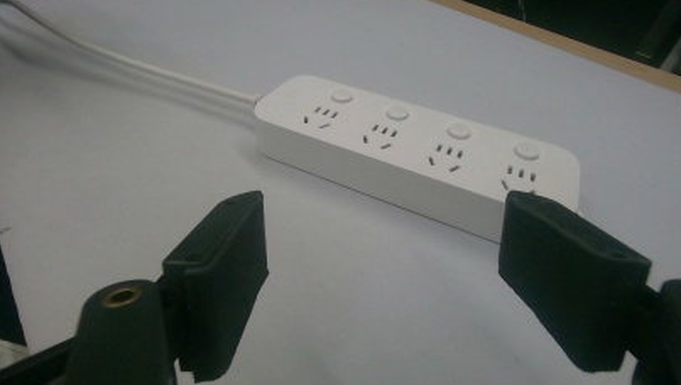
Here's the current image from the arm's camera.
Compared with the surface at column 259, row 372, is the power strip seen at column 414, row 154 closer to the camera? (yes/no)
No.
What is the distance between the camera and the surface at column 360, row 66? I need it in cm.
35.6 cm.
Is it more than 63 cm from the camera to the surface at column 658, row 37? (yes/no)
Yes.
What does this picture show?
A white power strip with a white cord lies on a pale surface, with the two dark jaws of a gripper in the foreground.
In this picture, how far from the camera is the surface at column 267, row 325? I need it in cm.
16.9 cm.
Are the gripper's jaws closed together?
No, they are apart.
